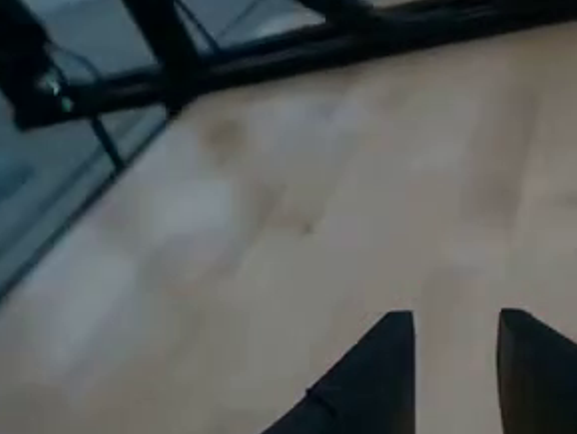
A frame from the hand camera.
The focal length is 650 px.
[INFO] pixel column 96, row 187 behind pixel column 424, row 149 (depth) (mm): 182
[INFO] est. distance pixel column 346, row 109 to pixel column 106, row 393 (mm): 287
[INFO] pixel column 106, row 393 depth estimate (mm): 372
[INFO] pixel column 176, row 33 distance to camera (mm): 670
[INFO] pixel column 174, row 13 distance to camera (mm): 659
